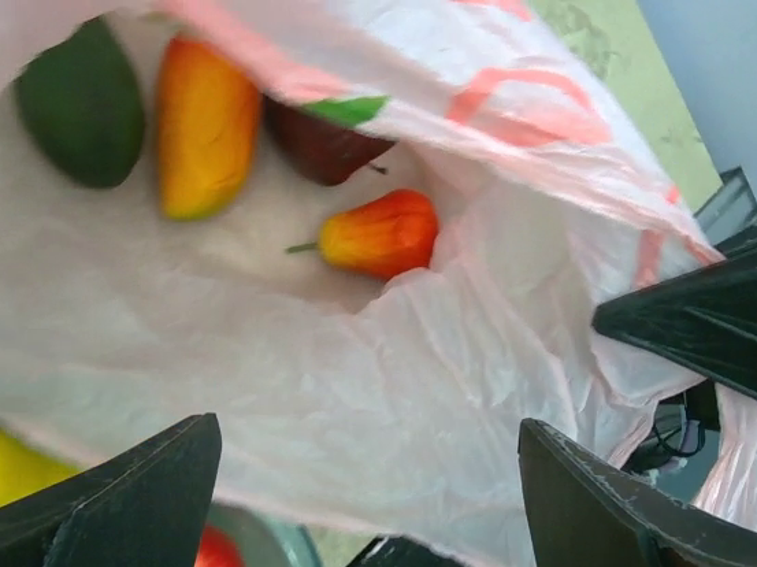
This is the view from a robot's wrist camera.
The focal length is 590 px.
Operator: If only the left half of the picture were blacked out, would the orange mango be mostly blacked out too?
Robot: Yes
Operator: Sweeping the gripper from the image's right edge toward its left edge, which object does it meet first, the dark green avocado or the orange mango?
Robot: The orange mango
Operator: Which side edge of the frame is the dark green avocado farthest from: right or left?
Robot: Right
